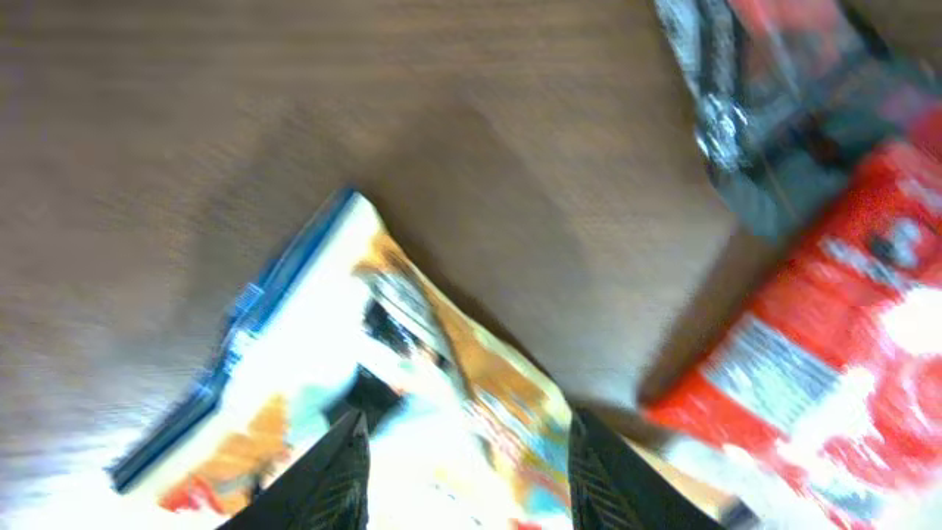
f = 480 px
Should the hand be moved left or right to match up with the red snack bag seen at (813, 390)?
right

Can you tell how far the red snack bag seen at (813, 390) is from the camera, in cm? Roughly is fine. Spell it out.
eighteen centimetres

